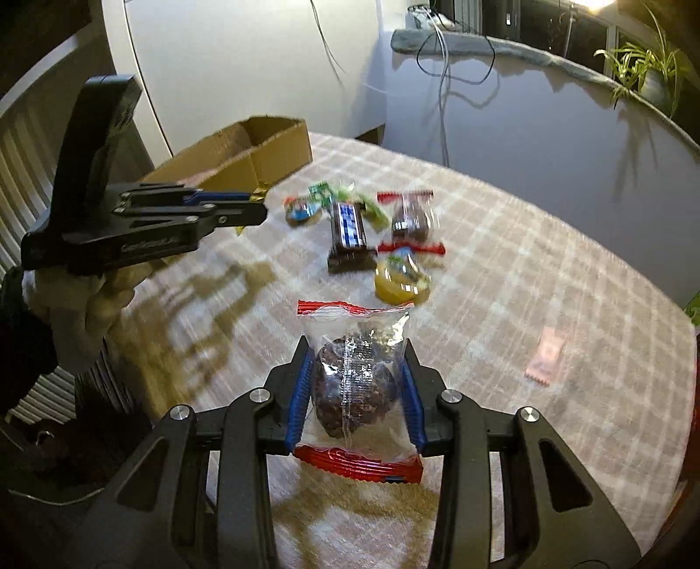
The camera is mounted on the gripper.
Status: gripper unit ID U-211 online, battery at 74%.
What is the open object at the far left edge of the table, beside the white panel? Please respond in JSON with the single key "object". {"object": "cardboard box"}
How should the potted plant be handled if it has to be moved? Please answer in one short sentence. It should be lifted by its pot and kept upright, so that the leaves are not damaged and the soil does not spill.
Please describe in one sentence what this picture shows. A gripper holds a clear packet with dark contents above a checked tablecloth on which several small wrapped items lie, while a second gripper device is held by a gloved hand at the left.
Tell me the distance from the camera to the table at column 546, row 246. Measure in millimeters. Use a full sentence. From the viewpoint of this photo, the table at column 546, row 246 is 222 mm away.
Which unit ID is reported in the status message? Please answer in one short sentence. The reported unit ID is U-211.
